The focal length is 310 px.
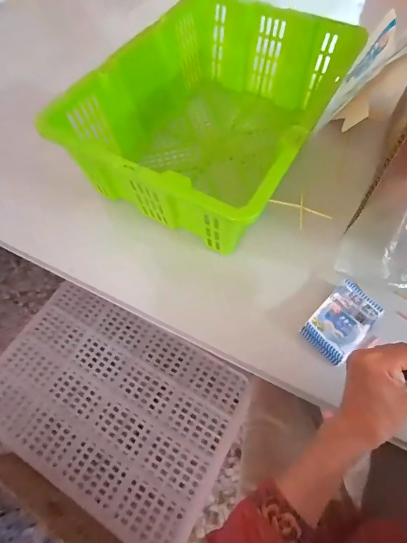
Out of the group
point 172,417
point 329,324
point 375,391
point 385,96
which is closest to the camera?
point 375,391

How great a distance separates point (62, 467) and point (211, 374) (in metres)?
0.371

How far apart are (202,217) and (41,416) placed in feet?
1.989

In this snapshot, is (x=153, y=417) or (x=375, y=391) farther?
(x=153, y=417)

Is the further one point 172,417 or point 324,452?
point 172,417

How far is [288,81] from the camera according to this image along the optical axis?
2.125 ft

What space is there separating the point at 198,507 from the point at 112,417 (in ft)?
0.841

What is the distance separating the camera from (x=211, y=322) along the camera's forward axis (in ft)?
1.774

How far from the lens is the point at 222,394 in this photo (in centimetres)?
75.4

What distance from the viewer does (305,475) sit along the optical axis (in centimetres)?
32.0

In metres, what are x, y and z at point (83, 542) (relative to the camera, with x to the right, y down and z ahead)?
(-0.229, 0.512, 0.610)

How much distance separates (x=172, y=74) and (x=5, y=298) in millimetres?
1005

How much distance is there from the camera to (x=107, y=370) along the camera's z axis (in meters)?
0.768

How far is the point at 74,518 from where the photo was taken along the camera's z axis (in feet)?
2.006

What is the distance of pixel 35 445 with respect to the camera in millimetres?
695

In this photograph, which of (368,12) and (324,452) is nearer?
(324,452)

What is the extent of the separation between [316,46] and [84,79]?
0.431 metres

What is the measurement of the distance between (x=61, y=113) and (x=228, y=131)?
0.343m

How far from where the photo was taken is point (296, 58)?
2.006 ft

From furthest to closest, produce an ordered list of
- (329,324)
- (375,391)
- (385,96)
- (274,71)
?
1. (274,71)
2. (385,96)
3. (329,324)
4. (375,391)

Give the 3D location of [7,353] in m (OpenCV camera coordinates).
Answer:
(-0.487, 0.202, 0.785)

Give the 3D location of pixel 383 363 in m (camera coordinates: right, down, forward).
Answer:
(0.173, 0.089, 0.306)

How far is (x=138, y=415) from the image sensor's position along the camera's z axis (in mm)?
728
